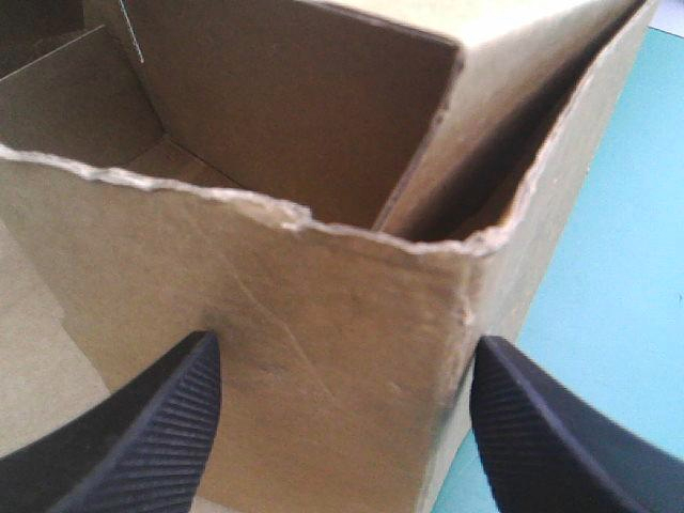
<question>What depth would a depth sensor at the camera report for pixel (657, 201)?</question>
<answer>30.6 cm</answer>
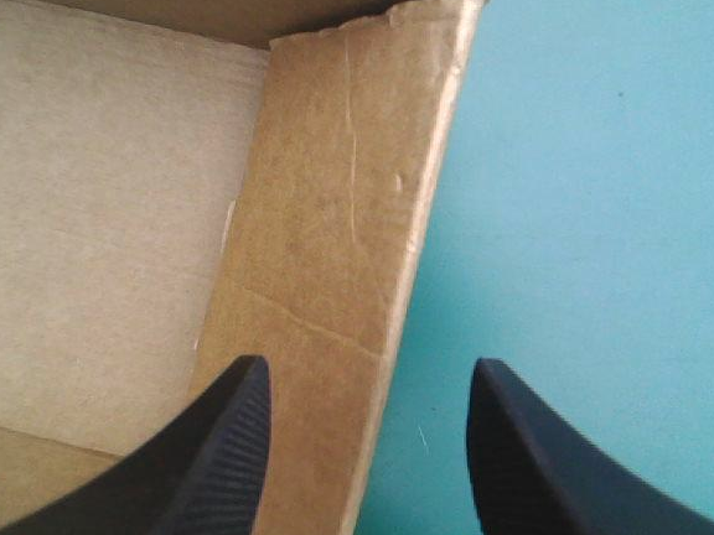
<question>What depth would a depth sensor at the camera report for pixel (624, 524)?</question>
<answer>6.9 cm</answer>
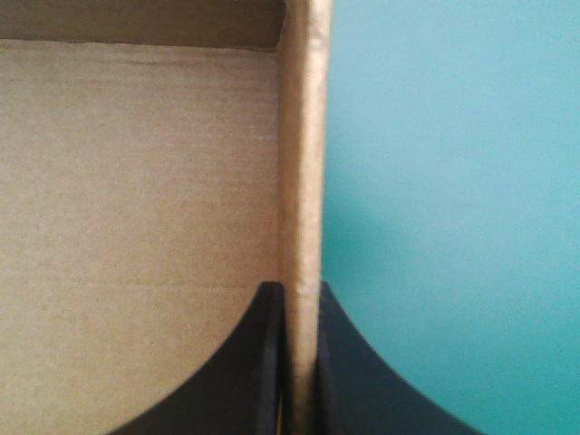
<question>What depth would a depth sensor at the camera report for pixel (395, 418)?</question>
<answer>6.3 cm</answer>
